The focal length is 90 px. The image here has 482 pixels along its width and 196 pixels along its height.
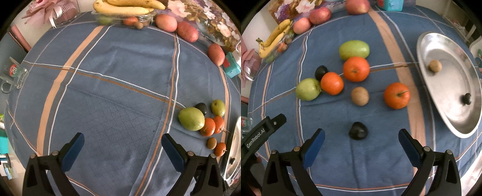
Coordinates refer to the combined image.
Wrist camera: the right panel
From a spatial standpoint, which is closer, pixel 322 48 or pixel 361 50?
pixel 361 50

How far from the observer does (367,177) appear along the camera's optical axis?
11.6 cm

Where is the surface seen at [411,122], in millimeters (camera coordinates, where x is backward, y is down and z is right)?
(-124, 30, 77)

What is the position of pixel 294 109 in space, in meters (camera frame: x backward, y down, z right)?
(-0.159, 0.013, -0.142)

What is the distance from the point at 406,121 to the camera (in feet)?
0.412

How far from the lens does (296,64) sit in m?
0.182

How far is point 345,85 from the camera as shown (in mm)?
149

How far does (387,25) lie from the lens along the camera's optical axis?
0.513 feet

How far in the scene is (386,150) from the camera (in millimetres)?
122

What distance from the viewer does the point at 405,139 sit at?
83 millimetres

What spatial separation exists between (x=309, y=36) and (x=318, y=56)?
0.419ft

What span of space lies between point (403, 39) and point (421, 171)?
0.716 feet

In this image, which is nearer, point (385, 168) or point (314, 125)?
point (385, 168)

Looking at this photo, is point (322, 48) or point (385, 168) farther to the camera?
point (322, 48)

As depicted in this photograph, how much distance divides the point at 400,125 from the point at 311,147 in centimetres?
11.8

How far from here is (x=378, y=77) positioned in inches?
5.64

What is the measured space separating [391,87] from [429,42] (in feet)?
0.514
